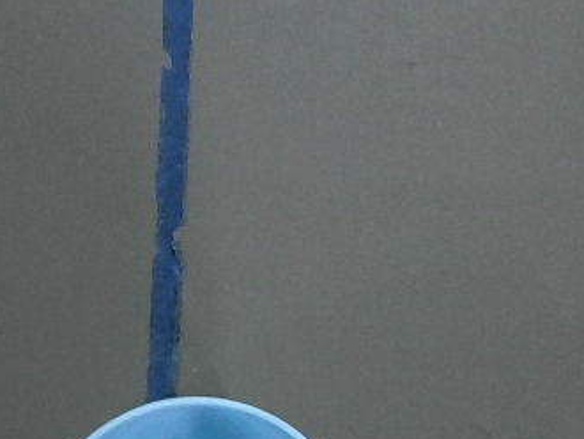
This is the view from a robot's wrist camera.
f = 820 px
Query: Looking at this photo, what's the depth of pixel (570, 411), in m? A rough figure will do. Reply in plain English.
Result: Looking through the camera, pixel (570, 411) is about 0.28 meters away.
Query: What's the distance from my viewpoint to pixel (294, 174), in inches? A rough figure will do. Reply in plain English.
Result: From where the picture was taken, pixel (294, 174) is about 11 inches away.
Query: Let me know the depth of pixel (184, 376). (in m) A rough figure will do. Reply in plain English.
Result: From the viewpoint of this photo, pixel (184, 376) is 0.26 meters away.
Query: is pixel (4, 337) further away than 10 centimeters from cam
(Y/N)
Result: Y
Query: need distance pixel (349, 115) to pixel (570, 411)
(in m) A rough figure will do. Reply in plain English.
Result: As the crow flies, pixel (349, 115) to pixel (570, 411) is 0.12 meters.
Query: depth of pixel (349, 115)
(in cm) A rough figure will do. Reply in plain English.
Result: Seen from the camera, pixel (349, 115) lies at a depth of 28 centimeters.
